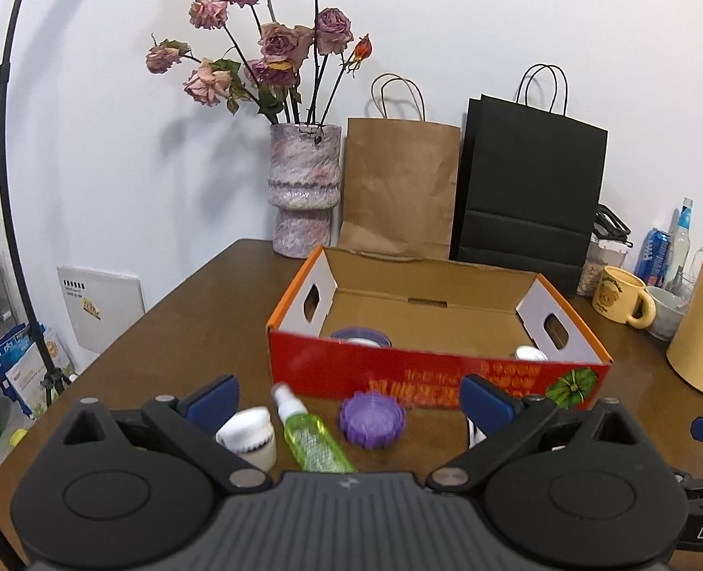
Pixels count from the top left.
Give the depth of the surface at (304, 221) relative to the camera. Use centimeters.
The depth is 59.5 cm.
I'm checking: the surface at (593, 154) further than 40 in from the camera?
no
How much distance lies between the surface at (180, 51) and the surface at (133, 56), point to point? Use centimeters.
Just about 31.2 cm.
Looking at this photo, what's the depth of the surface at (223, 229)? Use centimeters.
I'd say 74.3 cm.
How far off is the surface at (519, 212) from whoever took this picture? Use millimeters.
I'd estimate 531 mm.
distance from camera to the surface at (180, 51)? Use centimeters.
Estimated at 44.9 cm.
